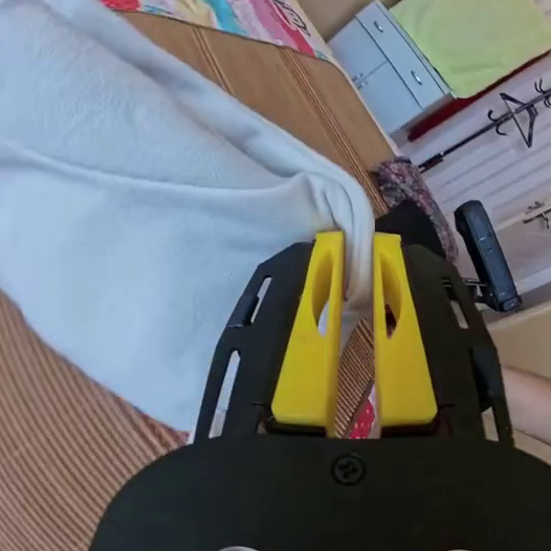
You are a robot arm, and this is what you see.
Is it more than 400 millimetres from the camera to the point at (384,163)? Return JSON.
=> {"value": true}
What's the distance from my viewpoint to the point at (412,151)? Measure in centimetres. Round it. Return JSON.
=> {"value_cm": 206}
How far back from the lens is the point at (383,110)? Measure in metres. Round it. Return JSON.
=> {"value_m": 1.75}
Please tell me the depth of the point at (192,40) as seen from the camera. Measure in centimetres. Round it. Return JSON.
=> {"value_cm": 54}
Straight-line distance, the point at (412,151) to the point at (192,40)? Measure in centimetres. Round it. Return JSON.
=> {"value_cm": 207}
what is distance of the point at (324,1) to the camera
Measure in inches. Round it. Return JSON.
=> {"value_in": 56}
